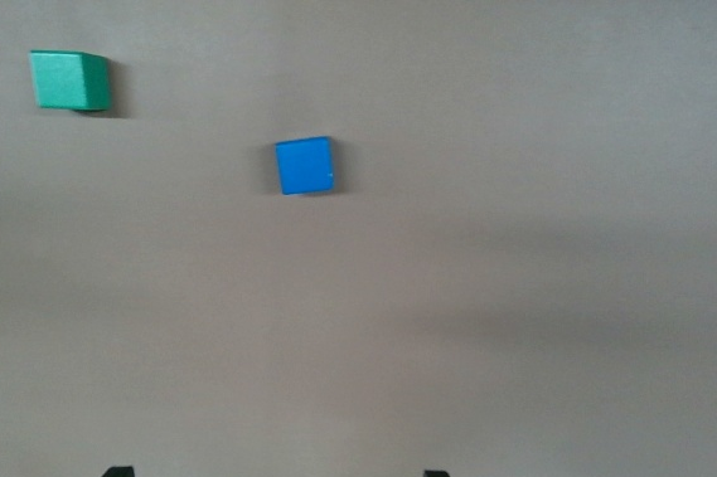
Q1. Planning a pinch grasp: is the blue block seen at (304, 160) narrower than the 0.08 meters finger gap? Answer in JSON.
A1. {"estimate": true}

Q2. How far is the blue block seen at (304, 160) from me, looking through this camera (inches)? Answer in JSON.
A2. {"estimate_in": 18.3}

